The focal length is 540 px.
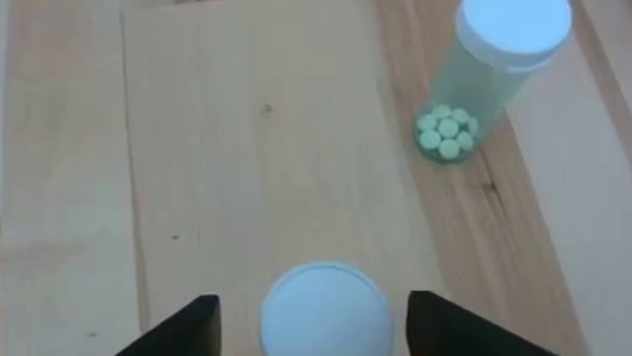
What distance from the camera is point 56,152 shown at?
181mm

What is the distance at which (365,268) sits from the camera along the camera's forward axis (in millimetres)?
173

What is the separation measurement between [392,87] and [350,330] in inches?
4.68

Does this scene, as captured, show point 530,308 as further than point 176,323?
Yes

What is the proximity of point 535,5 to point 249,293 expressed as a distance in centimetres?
11.0

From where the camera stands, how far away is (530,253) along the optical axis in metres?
0.180

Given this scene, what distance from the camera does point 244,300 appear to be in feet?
0.542

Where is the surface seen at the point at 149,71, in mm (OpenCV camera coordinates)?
(-62, -39, 198)

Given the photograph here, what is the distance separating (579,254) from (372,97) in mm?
86

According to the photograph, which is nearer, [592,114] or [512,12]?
[512,12]

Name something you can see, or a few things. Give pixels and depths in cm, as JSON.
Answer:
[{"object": "greenish bottle", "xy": [494, 52], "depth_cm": 13.8}]

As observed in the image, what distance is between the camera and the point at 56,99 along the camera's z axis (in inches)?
7.48

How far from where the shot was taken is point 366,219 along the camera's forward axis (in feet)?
0.592

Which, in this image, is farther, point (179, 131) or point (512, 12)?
point (179, 131)

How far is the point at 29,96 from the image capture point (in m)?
0.190

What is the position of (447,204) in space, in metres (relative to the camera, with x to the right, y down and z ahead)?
(0.043, 0.009, 0.185)

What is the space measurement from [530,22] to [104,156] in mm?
135

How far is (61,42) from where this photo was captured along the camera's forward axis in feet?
0.658
